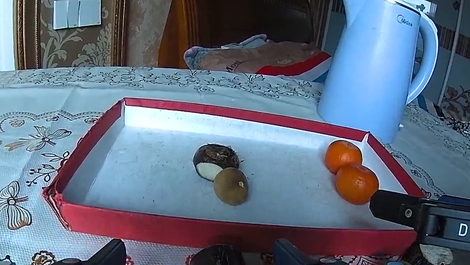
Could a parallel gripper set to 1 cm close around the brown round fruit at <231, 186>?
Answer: No.
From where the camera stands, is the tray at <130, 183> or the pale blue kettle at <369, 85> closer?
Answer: The tray.
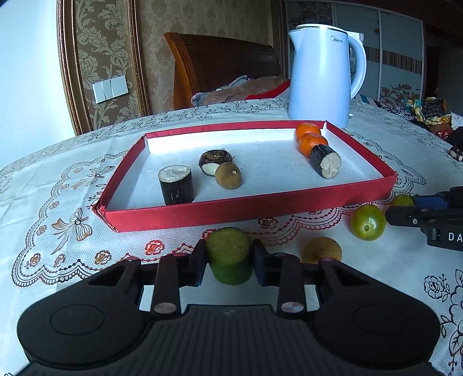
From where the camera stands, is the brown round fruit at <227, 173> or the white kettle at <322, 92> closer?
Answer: The brown round fruit.
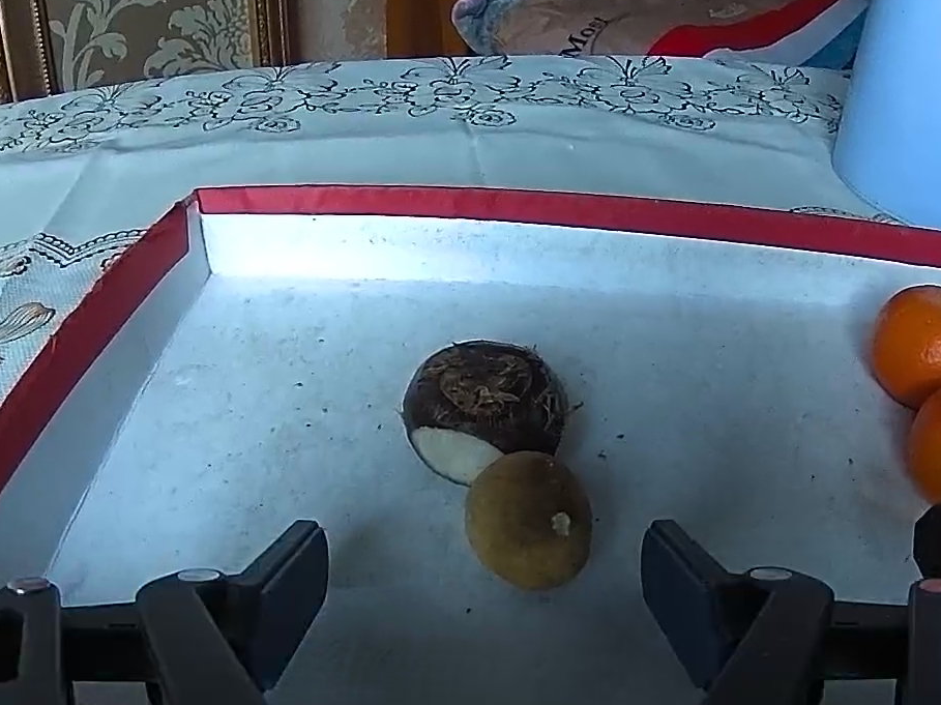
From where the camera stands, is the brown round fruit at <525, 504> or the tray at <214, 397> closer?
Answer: The brown round fruit.
